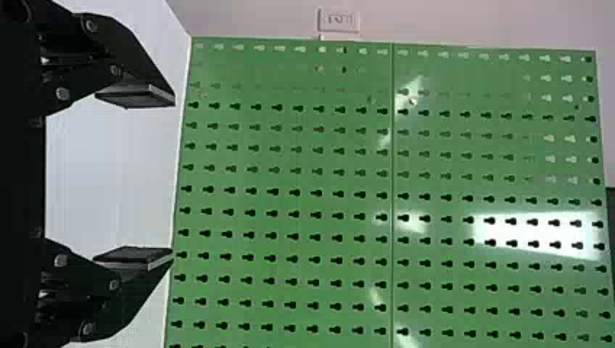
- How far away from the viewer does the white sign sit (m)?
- 0.937 m
